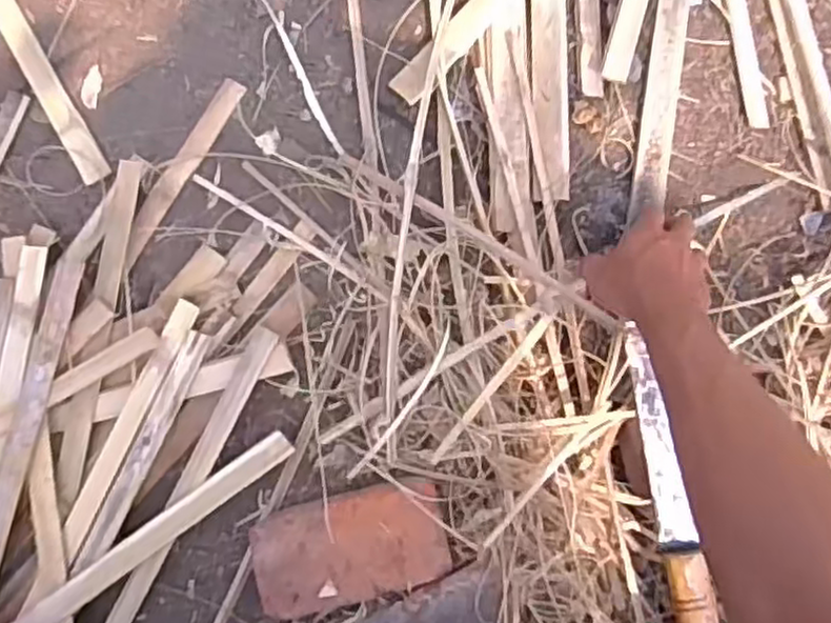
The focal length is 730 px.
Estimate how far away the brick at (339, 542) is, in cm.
66.4
